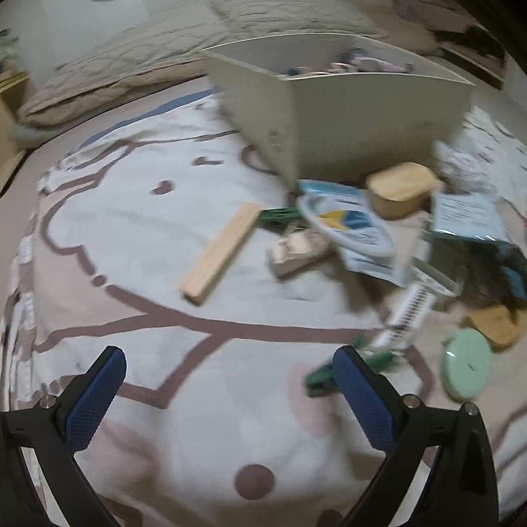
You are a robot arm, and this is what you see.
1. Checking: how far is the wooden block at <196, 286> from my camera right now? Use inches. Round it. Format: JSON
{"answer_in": 7}
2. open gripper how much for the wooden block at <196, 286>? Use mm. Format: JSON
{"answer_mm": 21}
